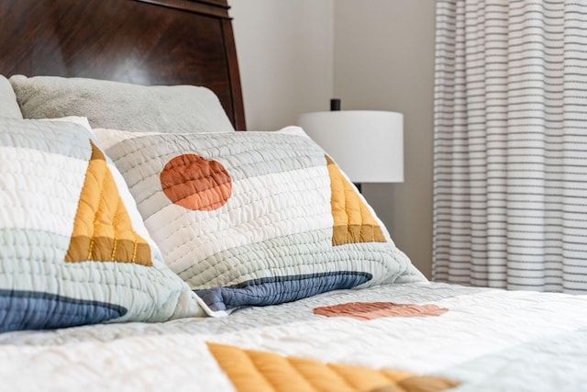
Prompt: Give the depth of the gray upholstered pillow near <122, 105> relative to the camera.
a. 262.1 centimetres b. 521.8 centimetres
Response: a.

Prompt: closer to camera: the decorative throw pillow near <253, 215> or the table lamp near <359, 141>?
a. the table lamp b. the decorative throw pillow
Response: b.

